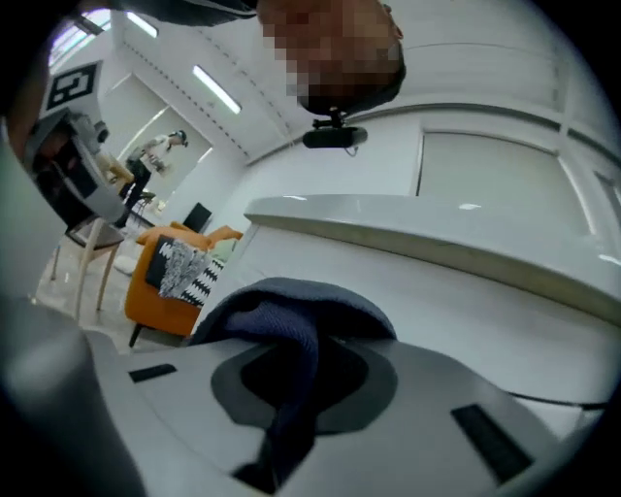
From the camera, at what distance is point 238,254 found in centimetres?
31.2

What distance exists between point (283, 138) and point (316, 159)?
1.329 meters

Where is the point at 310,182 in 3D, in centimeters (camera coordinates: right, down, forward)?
(-0.7, -64.4, 127.3)

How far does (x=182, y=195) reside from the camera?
8.502 ft

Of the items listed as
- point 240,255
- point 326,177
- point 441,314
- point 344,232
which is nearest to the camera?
point 441,314

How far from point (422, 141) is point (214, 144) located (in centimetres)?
420.2

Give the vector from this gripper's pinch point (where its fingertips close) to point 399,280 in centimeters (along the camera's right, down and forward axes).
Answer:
(9.1, -2.6, 1.9)

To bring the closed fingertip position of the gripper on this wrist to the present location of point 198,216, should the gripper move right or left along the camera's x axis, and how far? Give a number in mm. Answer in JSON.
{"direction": "left", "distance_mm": 2339}

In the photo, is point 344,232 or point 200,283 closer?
point 344,232

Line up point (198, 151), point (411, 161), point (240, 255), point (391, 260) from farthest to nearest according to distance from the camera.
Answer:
point (198, 151) > point (411, 161) > point (240, 255) > point (391, 260)

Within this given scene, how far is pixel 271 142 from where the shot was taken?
8.523 feet

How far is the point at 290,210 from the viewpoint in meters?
0.215

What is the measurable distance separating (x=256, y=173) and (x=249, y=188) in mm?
577

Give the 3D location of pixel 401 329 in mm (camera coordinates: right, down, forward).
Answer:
(78, 67, 106)

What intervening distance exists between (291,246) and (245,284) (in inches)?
4.44

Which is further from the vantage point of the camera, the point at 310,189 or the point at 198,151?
the point at 198,151

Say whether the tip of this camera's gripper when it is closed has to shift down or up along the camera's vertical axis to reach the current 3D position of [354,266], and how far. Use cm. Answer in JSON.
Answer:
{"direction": "up", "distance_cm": 3.7}

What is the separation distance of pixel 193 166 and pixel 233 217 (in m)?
2.312

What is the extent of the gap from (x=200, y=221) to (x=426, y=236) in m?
3.553

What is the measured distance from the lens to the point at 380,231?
0.127 metres

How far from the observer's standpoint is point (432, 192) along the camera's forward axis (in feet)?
2.535

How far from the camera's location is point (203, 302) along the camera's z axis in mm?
529

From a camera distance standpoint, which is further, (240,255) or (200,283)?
(200,283)

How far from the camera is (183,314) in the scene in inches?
20.23

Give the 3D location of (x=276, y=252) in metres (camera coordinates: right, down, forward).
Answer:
(-0.059, 0.002, 0.244)

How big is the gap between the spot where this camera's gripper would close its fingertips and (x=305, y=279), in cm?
8.1

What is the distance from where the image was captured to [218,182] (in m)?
3.083
